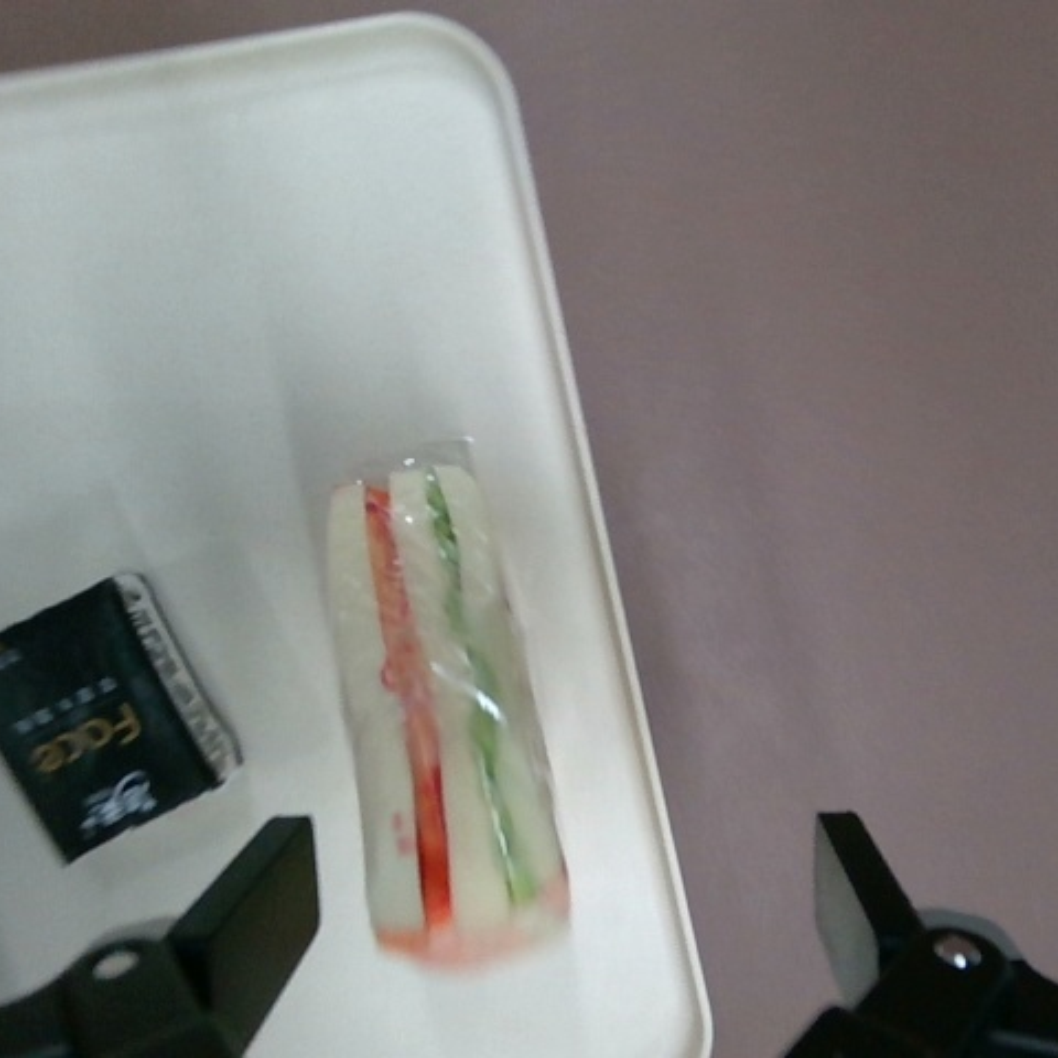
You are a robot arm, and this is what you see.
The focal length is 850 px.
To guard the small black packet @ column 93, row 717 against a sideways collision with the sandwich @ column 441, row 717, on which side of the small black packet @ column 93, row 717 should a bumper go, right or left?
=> Right.
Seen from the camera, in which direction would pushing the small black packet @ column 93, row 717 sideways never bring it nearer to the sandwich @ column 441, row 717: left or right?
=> Left.
